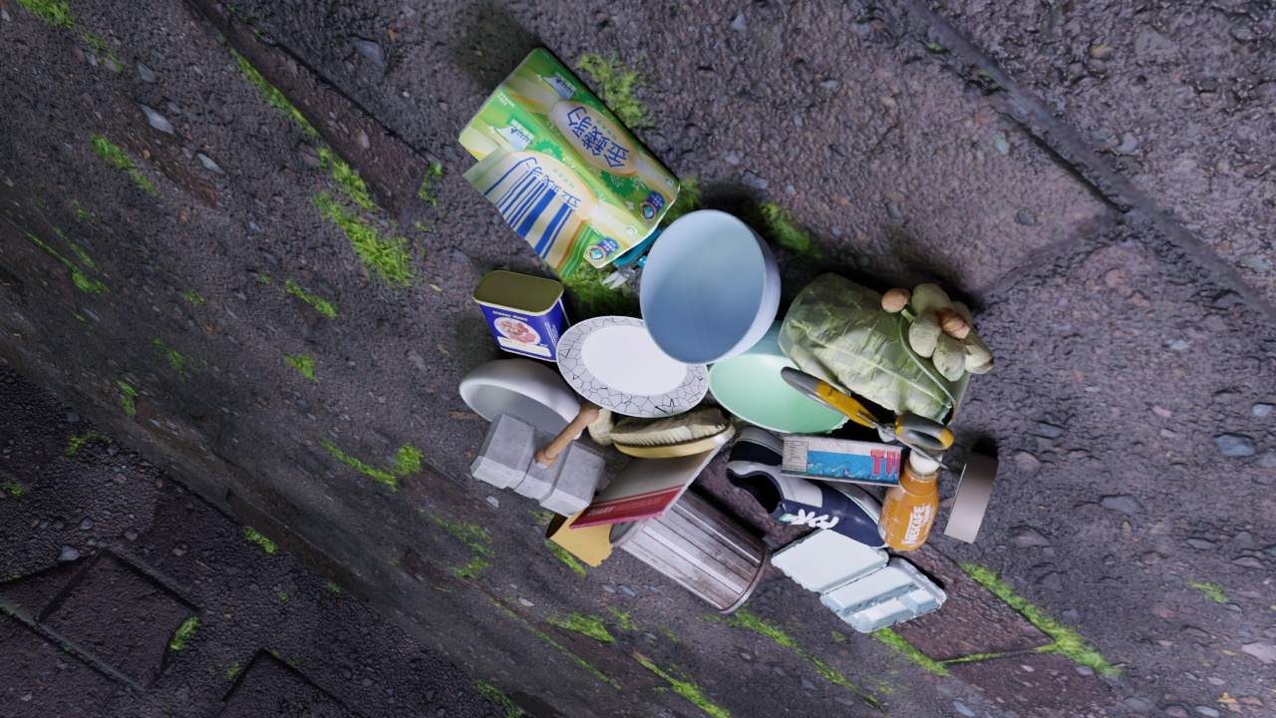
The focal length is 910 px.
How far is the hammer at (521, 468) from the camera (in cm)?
115.5
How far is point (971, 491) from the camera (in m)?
0.96
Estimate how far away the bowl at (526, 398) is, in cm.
125.3
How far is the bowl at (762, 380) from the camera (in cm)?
95.8
